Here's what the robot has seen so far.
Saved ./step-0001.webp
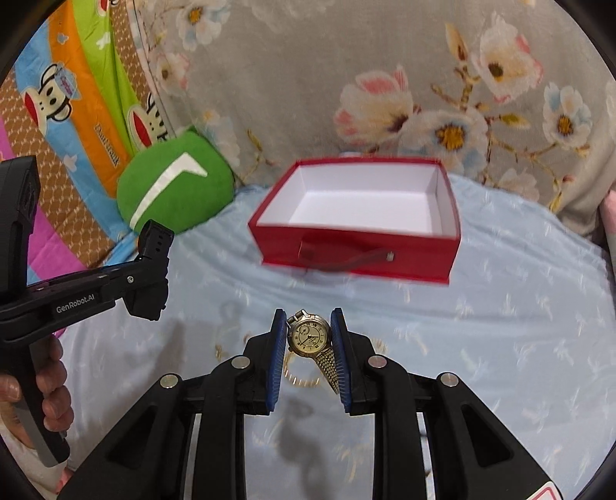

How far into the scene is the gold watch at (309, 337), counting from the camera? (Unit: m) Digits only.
0.110
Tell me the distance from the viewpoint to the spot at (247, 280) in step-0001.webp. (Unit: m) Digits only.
0.403
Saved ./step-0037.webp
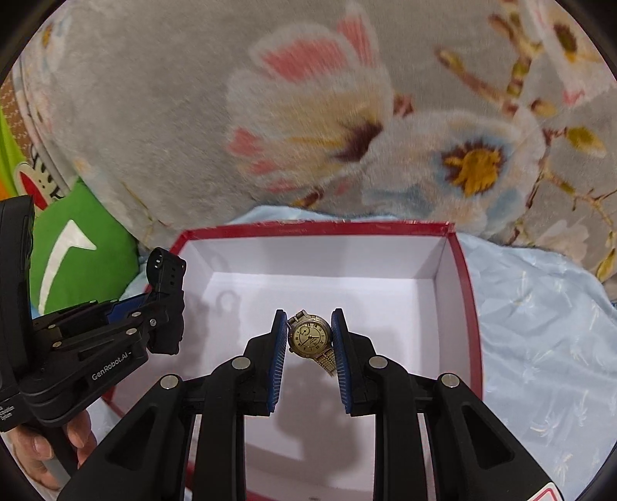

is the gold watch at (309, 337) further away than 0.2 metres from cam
No.
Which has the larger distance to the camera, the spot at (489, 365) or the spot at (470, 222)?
spot at (470, 222)
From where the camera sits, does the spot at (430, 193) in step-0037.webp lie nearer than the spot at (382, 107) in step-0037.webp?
No.
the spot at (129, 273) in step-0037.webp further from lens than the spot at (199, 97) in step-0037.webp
Yes.
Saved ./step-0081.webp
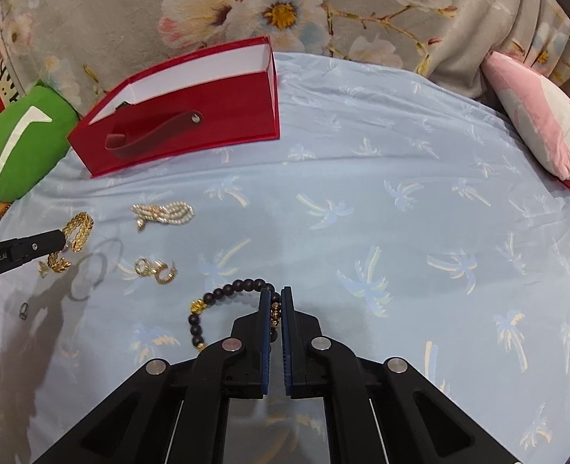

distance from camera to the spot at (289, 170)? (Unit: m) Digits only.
0.251
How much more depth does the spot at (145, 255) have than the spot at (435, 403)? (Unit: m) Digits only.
0.142
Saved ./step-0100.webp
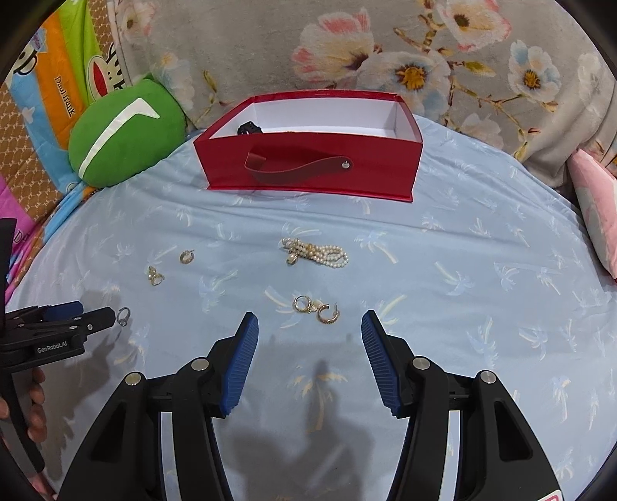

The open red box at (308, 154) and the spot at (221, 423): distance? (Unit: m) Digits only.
0.303
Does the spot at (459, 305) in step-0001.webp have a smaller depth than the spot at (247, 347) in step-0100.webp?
No.
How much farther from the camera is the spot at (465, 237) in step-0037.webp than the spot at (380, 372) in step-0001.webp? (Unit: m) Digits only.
0.178
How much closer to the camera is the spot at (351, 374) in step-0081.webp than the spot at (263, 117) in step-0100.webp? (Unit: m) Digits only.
0.412
